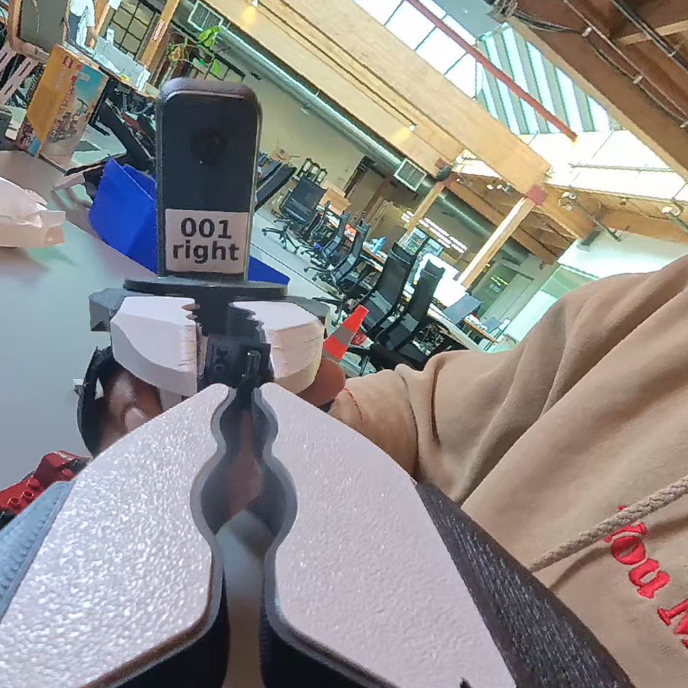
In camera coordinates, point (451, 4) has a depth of 4960 millimeters.
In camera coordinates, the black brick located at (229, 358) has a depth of 144 millimeters.
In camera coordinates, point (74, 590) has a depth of 66 millimeters.
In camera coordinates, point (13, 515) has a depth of 197 millimeters.
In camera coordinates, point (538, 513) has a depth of 292 millimeters.
